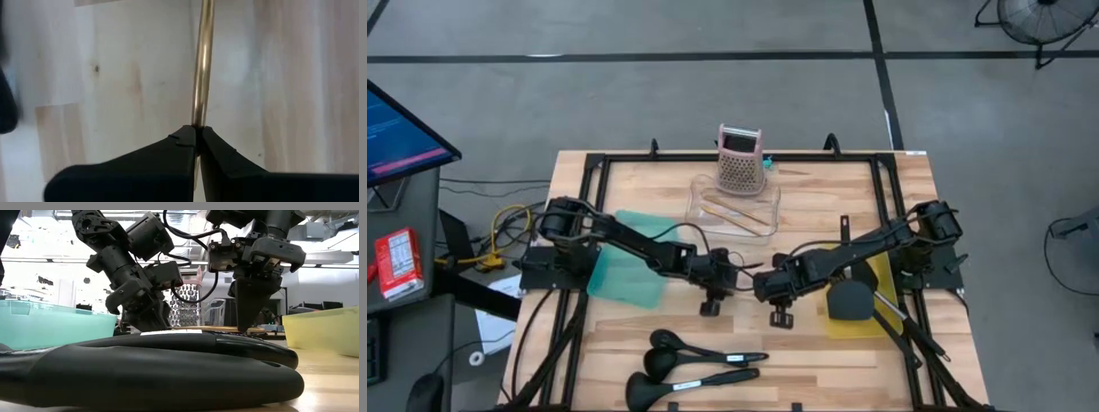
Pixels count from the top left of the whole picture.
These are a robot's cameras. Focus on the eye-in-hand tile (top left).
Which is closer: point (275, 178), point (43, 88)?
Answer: Point (275, 178).
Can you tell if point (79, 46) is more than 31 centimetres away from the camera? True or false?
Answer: False.
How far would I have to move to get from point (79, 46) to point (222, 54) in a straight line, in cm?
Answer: Roughly 10.8 centimetres.
